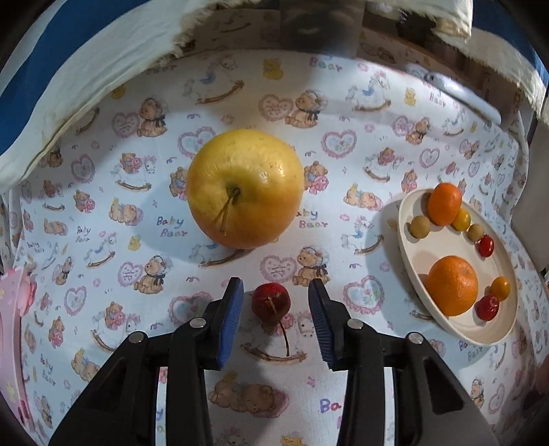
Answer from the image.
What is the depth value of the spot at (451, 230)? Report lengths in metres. approx. 0.189 metres
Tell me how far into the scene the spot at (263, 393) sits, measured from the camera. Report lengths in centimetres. approx. 10.2 centimetres
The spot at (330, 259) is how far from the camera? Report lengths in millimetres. approx. 171 millimetres
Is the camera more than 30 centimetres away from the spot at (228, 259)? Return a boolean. false
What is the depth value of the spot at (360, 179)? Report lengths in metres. approx. 0.217 metres
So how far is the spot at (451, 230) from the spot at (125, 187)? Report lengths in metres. approx. 0.374 metres
